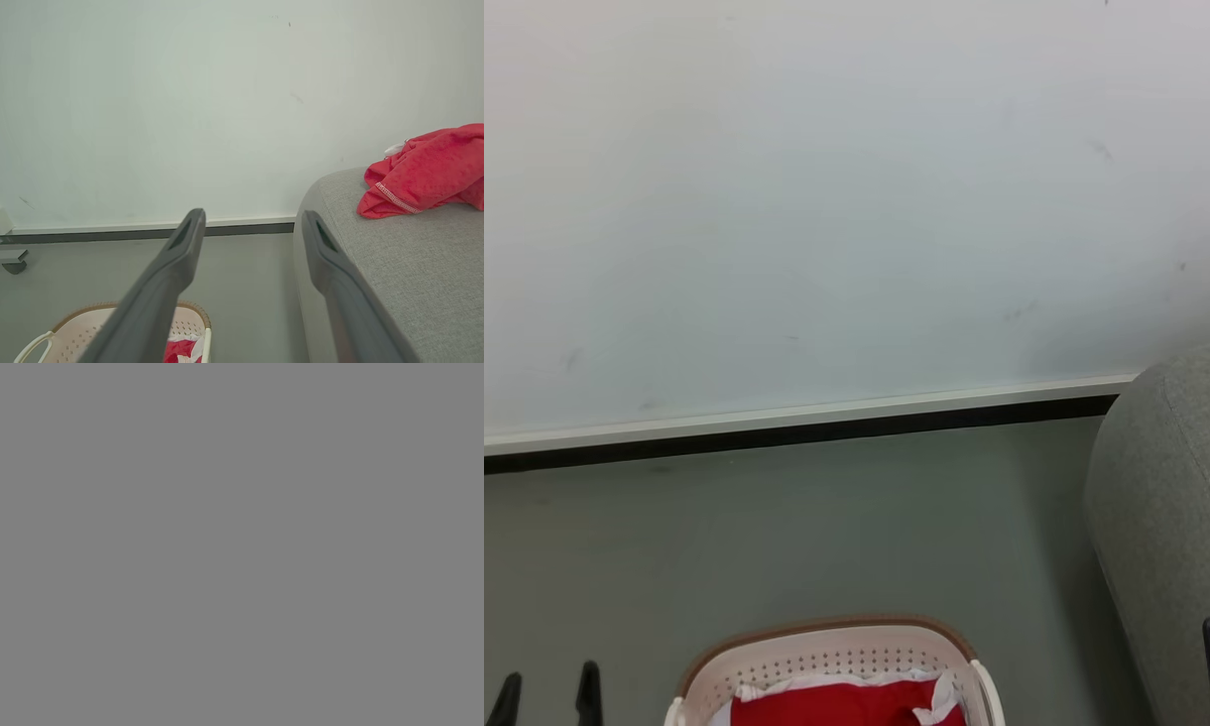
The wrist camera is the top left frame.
Prompt: From the camera's point of view, which is nearer: the point at (x=190, y=108) or the seat near (x=464, y=281)?
(A) the seat near (x=464, y=281)
(B) the point at (x=190, y=108)
Response: (A)

Prompt: Looking at this photo, what's the depth of the point at (x=167, y=259)?
(A) 8 millimetres
(B) 37 millimetres
(C) 81 millimetres
(D) 17 millimetres
Response: (C)

Prompt: Is the point at (x=226, y=68) or the point at (x=146, y=214) the nearer one?
(A) the point at (x=146, y=214)
(B) the point at (x=226, y=68)
Response: (B)

Prompt: is the point at (x=483, y=228) closer than 100 millimetres to the camera
(A) Yes
(B) No
Response: (B)

Prompt: Where along the depth axis is the point at (x=276, y=198), counting from the camera?
(A) 363 millimetres
(B) 772 millimetres
Response: (B)

Prompt: Please give distance of the seat near (x=464, y=281) from the point at (x=167, y=259).
(A) 270 millimetres
(B) 81 millimetres
(C) 148 millimetres
Response: (A)

Prompt: How far is the point at (x=372, y=52) from me, looking through this camera?
(A) 812 millimetres
(B) 576 millimetres
(C) 1145 millimetres
Response: (B)

